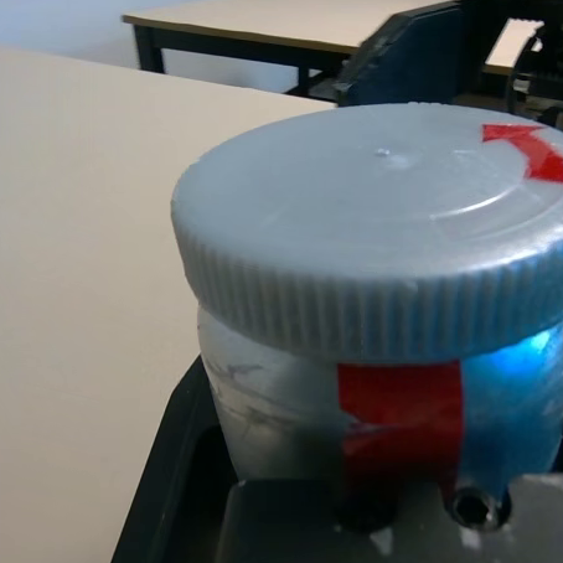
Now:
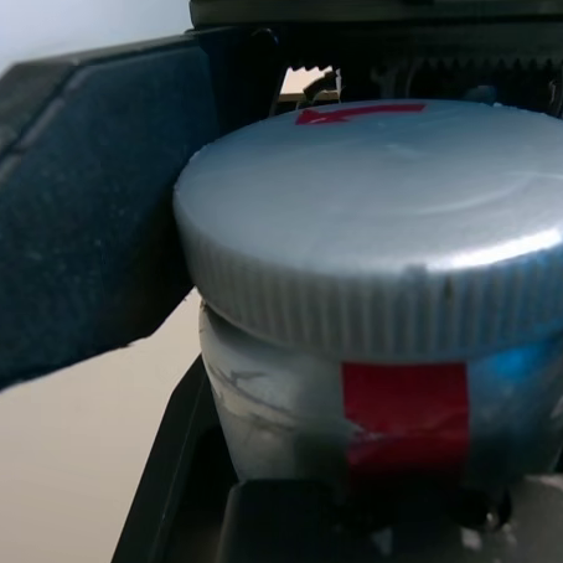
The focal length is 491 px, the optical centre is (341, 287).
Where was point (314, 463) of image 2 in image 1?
on the gripper
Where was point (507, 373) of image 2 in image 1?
on the gripper
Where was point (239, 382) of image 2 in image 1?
on the gripper
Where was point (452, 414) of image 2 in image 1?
on the gripper
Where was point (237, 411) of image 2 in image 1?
on the gripper
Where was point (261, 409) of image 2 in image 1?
on the gripper
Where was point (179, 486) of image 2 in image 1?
on the gripper
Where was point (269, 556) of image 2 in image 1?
on the gripper
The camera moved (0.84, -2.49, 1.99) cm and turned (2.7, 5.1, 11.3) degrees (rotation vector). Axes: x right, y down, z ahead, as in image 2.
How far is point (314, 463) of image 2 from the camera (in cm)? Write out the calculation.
Same point in image 1: it moves with the camera, so can't triangulate
Depth ≈ 6.7 cm
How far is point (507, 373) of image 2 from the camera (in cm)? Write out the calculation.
Same point in image 1: it moves with the camera, so can't triangulate
Depth ≈ 6.1 cm
